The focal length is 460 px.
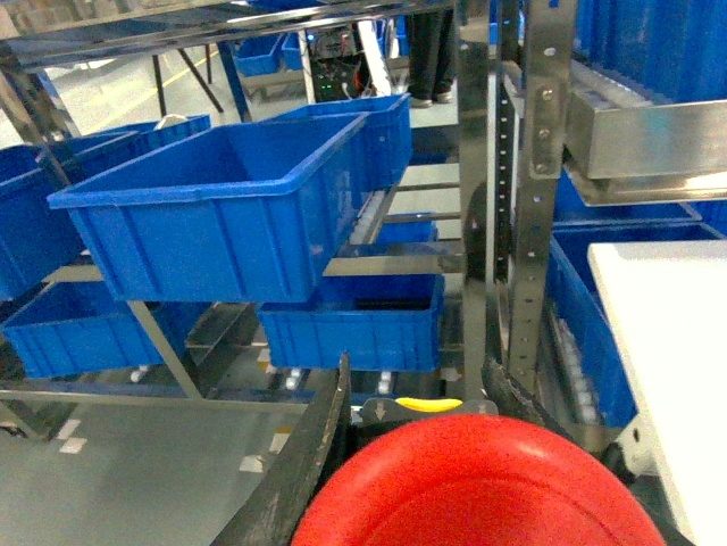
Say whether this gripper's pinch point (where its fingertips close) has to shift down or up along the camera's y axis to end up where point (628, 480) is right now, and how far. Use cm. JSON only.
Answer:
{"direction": "down", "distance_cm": 27.3}

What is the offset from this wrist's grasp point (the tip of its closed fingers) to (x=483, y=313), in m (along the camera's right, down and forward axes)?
(0.185, 0.031, 0.708)

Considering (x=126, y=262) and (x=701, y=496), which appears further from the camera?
(x=126, y=262)

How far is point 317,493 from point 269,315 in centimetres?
104.4

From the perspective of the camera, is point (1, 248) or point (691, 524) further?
point (1, 248)

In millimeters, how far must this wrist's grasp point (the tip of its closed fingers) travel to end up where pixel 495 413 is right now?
19

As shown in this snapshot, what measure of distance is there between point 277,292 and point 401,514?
0.580 meters

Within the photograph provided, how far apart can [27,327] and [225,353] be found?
0.496 metres

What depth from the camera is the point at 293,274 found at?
0.609m

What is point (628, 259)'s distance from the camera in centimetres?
55.4

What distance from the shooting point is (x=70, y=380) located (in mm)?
1430

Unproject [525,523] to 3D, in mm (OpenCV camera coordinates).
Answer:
(23, 37, 70)

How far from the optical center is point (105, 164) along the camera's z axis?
95.7cm

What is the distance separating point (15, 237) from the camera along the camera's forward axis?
76.3 cm

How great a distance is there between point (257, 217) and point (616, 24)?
626 millimetres

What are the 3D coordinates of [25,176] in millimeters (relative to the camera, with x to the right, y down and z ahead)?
(-596, -182, 781)

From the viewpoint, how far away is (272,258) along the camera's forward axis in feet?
1.964

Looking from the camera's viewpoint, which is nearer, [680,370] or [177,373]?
[680,370]

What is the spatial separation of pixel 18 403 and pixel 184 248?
114.8cm

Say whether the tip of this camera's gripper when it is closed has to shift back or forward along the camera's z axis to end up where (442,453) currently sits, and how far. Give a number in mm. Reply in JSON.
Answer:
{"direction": "back", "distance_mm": 30}

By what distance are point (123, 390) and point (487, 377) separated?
130.3 centimetres

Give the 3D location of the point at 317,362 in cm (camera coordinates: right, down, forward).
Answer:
(-13.8, 19.5, 112.6)

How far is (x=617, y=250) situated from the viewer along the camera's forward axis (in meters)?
0.572

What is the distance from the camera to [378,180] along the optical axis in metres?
1.041

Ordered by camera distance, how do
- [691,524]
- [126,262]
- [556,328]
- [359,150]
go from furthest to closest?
[556,328]
[359,150]
[126,262]
[691,524]

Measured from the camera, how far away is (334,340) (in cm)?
109.5

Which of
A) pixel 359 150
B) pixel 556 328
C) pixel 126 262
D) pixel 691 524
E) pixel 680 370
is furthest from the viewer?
pixel 556 328
